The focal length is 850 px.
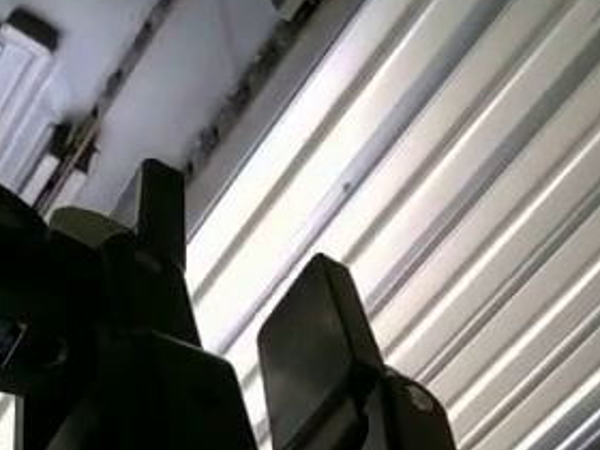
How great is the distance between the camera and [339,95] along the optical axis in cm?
29.5

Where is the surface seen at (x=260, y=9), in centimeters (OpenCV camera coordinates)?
(-1.3, -6.8, 27.2)

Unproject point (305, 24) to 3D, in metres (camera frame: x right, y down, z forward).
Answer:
(0.001, -0.062, 0.267)

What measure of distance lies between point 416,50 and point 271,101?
0.05 meters

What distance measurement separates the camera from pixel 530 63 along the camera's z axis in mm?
299

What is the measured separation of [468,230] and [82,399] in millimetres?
244

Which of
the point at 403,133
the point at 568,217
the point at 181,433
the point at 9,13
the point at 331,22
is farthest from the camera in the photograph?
the point at 568,217

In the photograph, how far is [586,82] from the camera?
30.5 cm

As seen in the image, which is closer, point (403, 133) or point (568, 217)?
point (403, 133)

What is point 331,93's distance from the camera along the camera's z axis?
29.5cm

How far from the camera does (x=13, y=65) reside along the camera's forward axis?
26.1cm

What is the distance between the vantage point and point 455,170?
0.31 metres

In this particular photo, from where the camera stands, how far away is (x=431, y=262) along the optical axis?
32.9cm

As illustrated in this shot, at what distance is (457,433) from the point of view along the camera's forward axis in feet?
1.21

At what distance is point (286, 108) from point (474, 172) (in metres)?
0.07

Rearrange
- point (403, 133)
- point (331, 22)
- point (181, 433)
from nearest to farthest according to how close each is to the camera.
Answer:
point (181, 433)
point (331, 22)
point (403, 133)

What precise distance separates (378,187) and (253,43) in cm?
7.2

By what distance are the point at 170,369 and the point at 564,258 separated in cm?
27.1

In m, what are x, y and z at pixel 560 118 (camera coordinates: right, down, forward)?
(0.090, -0.036, 0.309)

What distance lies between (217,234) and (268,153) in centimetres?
3.7

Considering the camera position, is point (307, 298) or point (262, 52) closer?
point (307, 298)

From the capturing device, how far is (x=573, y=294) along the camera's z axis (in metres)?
0.34
